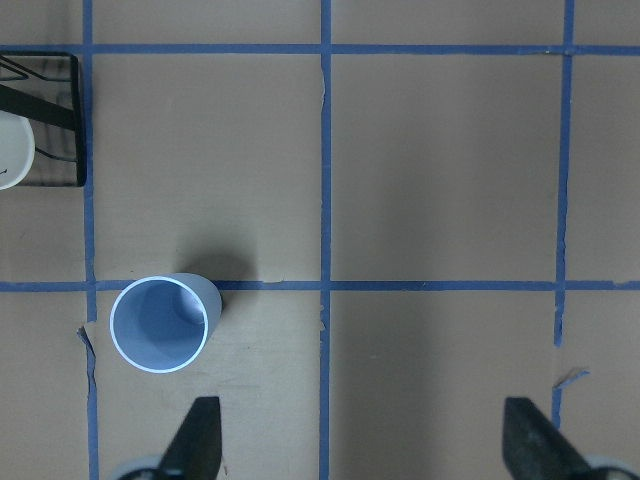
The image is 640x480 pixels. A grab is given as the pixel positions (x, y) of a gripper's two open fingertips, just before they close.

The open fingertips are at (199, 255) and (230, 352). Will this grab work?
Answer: No

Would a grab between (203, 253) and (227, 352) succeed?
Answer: No

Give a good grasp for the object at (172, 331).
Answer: [[139, 275], [197, 362]]

